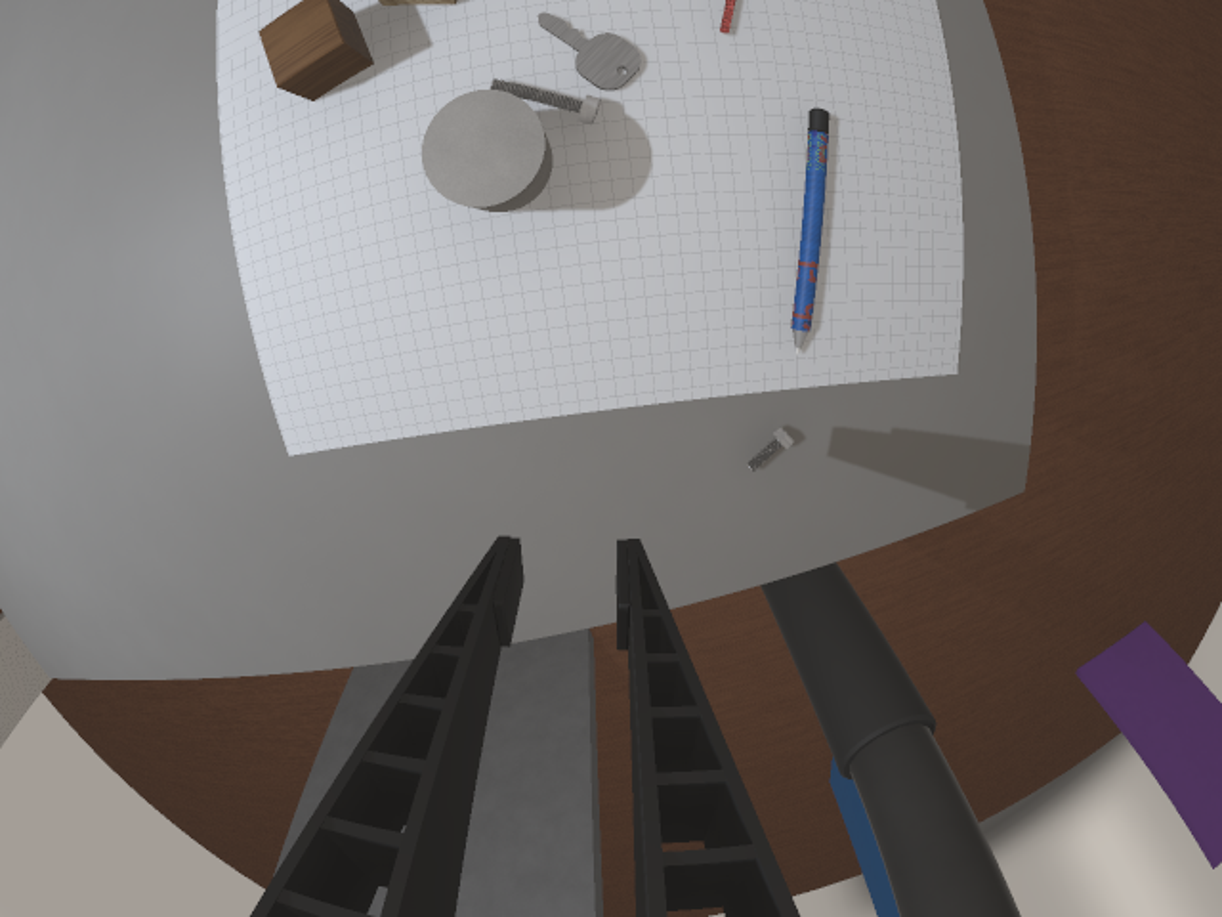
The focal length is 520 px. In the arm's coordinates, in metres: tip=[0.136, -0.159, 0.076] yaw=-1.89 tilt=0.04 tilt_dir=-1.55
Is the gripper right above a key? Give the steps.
Key: pixel (596, 54)
Going straight down, the gripper lands at: (577, 397)
Gap right in the picture ≈ 0.007 m
Gap up in the picture ≈ 0.144 m
Picture right, in the arm's axes = (cos(yaw), sin(yaw)) = (cos(-1.89), sin(-1.89)) = (-0.314, -0.949)
Picture up, in the arm's axes = (-sin(yaw), cos(yaw)) = (0.949, -0.314)
Move = gap right × picture right + gap up × picture up = 0.007 × (-0.314, -0.949) + 0.144 × (0.949, -0.314) = (0.134, -0.052) m
Goal = tip + move = (0.136, -0.159) + (0.134, -0.052) = (0.270, -0.211) m
Length of the move = √(0.134² + (-0.052)²) = 0.144 m
Lined up (within 0.02 m)? 0.144 ≥ 0.02, so no
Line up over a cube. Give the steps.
Cube: pixel (316, 48)
Going straight down, the gripper lands at: (577, 397)
Gap right in the picture ≈ -0.097 m
Gap up in the picture ≈ 0.150 m
Picture right, in the arm's axes = (cos(yaw), sin(yaw)) = (cos(-1.89), sin(-1.89)) = (-0.314, -0.949)
Picture up, in the arm's axes = (-sin(yaw), cos(yaw)) = (0.949, -0.314)
Move = gap right × picture right + gap up × picture up = -0.097 × (-0.314, -0.949) + 0.150 × (0.949, -0.314) = (0.173, 0.045) m
Goal = tip + move = (0.136, -0.159) + (0.173, 0.045) = (0.309, -0.114) m
Length of the move = √(0.173² + 0.045²) = 0.179 m
Lined up to begin with (within 0.02 m)? 0.179 ≥ 0.02, so no
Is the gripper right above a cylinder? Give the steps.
Cylinder: pixel (487, 151)
Going straight down, the gripper lands at: (577, 397)
Gap right in the picture ≈ -0.028 m
Gap up in the picture ≈ 0.097 m
Picture right, in the arm's axes = (cos(yaw), sin(yaw)) = (cos(-1.89), sin(-1.89)) = (-0.314, -0.949)
Picture up, in the arm's axes = (-sin(yaw), cos(yaw)) = (0.949, -0.314)
Move = gap right × picture right + gap up × picture up = -0.028 × (-0.314, -0.949) + 0.097 × (0.949, -0.314) = (0.101, -0.004) m
Goal = tip + move = (0.136, -0.159) + (0.101, -0.004) = (0.237, -0.163) m
Length of the move = √(0.101² + (-0.004)²) = 0.101 m
Lined up (within 0.02 m)? 0.101 ≥ 0.02, so no
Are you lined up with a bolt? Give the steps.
Bolt: pixel (770, 449)
Going straight down, the gripper lands at: (577, 397)
Gap right in the picture ≈ 0.087 m
Gap up in the picture ≈ -0.022 m
Picture right, in the arm's axes = (cos(yaw), sin(yaw)) = (cos(-1.89), sin(-1.89)) = (-0.314, -0.949)
Picture up, in the arm's axes = (-sin(yaw), cos(yaw)) = (0.949, -0.314)
Move = gap right × picture right + gap up × picture up = 0.087 × (-0.314, -0.949) + (-0.022) × (0.949, -0.314) = (-0.048, -0.076) m
Goal = tip + move = (0.136, -0.159) + (-0.048, -0.076) = (0.088, -0.235) m
Length of the move = √((-0.048)² + (-0.076)²) = 0.090 m
Lined up (within 0.02 m)? 0.090 ≥ 0.02, so no
